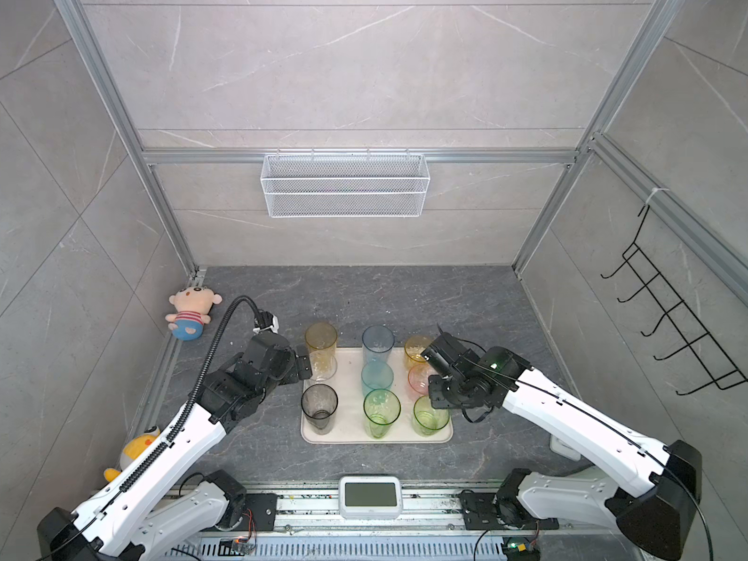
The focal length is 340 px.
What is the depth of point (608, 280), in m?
0.838
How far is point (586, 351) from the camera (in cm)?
96.8
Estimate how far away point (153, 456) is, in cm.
43.8
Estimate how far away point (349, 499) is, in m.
0.730
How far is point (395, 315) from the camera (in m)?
1.107
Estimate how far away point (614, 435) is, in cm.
43.7
